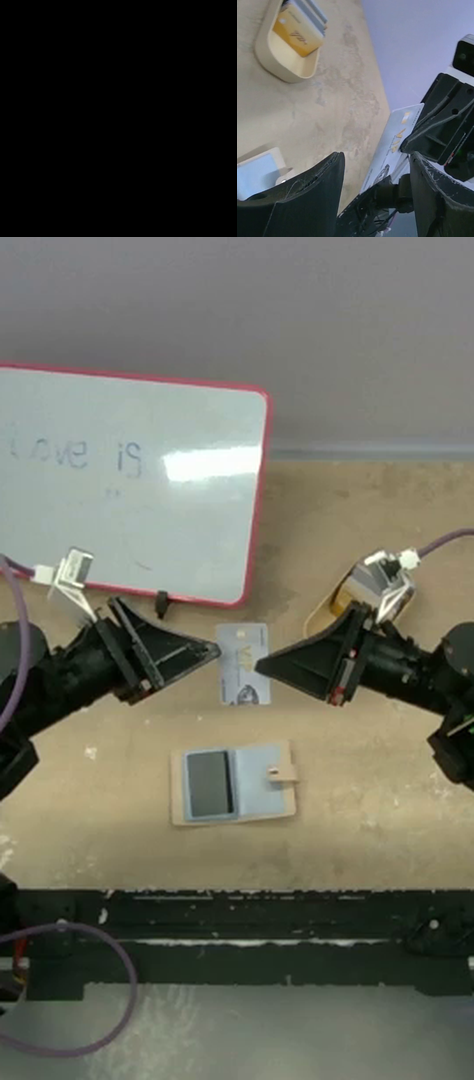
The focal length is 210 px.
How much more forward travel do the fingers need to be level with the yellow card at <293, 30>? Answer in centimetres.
Approximately 30.7 centimeters
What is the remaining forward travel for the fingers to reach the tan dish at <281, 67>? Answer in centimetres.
Approximately 21.9 centimeters
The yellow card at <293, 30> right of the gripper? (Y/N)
N
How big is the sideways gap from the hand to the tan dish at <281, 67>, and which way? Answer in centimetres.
16.8 centimeters left
